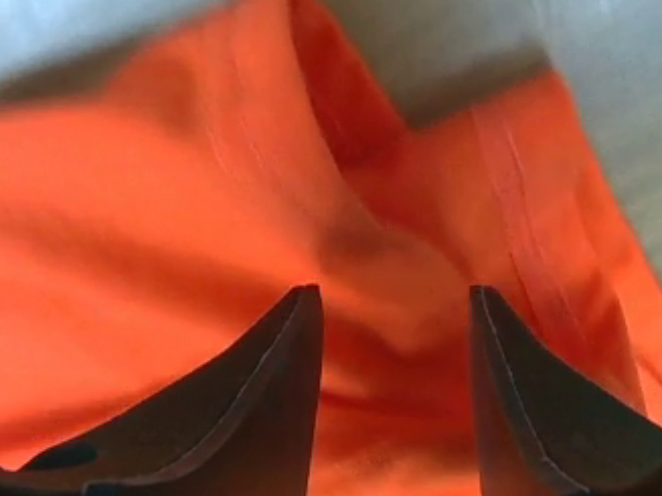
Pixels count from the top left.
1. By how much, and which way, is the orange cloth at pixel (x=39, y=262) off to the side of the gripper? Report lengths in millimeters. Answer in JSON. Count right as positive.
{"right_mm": -74}
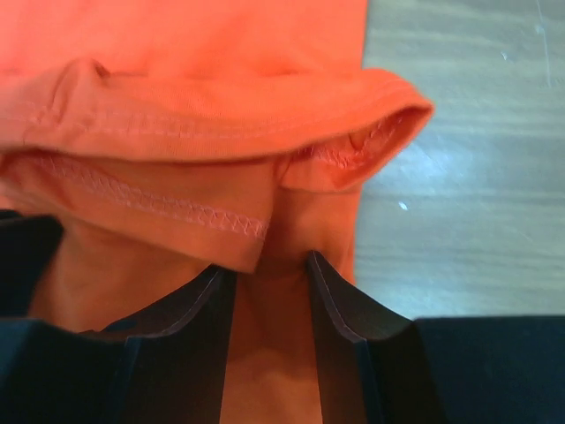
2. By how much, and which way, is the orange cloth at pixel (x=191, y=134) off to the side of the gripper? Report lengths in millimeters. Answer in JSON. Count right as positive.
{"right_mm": -22}
